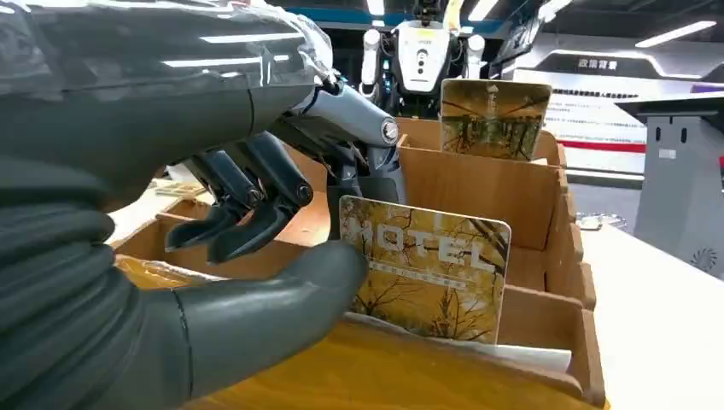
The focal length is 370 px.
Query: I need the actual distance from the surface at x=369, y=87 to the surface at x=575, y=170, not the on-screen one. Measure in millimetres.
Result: About 6448mm.
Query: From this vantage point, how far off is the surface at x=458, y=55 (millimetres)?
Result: About 2070mm.
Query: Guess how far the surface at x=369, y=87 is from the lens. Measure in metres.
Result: About 2.152m.
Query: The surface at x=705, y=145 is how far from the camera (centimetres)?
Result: About 116.9cm.
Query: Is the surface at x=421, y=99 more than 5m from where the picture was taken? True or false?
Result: False.
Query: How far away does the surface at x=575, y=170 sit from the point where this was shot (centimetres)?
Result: About 713.0cm.
